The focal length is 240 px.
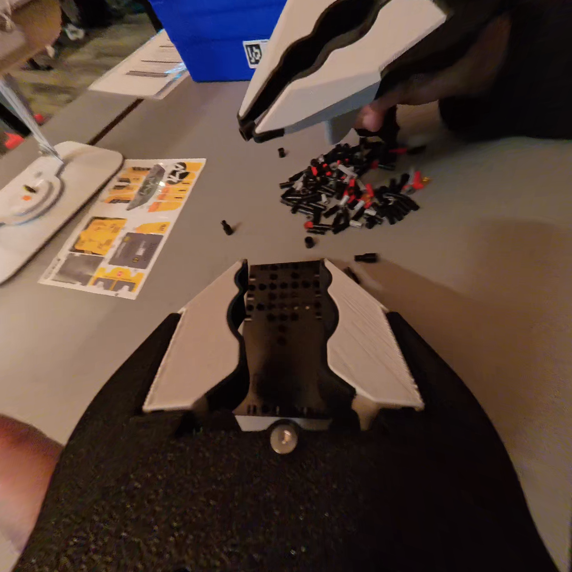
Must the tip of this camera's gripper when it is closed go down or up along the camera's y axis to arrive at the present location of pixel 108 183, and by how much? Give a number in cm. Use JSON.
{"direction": "up", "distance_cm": 11.9}

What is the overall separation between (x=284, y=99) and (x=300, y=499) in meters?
0.146

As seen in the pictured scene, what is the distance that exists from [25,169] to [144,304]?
1.209 feet

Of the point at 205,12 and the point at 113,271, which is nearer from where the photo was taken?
the point at 113,271

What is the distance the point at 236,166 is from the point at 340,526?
1.021 ft

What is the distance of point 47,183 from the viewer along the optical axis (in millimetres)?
318

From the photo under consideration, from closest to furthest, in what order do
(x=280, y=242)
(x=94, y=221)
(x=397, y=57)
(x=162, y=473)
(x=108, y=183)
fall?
(x=162, y=473)
(x=397, y=57)
(x=280, y=242)
(x=94, y=221)
(x=108, y=183)

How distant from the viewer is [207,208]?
0.858 ft

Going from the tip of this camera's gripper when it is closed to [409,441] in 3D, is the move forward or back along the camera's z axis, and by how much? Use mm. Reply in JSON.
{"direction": "back", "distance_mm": 98}

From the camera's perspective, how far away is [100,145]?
14.31 inches

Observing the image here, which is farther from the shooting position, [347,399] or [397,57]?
[397,57]

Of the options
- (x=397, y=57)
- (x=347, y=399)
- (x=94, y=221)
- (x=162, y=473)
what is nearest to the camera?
(x=162, y=473)

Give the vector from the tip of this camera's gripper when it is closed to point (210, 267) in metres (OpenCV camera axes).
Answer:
(-0.071, -0.003, 0.073)

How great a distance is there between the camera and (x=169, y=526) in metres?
0.040

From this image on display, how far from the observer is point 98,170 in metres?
0.327

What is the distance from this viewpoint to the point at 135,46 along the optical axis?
2.587m

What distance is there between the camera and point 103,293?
0.234 metres

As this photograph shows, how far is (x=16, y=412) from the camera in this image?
19.5cm

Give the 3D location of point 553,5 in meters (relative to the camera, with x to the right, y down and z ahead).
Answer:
(0.179, -0.188, 0.161)

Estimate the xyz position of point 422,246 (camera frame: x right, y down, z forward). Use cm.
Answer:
(11.1, -3.2, 19.5)

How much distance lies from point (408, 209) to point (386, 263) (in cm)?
5.6

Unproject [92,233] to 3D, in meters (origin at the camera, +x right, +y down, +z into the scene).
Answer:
(-0.223, -0.060, 0.277)

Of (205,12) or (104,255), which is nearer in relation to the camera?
(104,255)

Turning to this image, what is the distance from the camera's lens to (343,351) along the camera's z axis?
0.254ft

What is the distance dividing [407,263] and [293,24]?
0.161 metres

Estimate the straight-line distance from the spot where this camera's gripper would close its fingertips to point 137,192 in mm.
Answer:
255
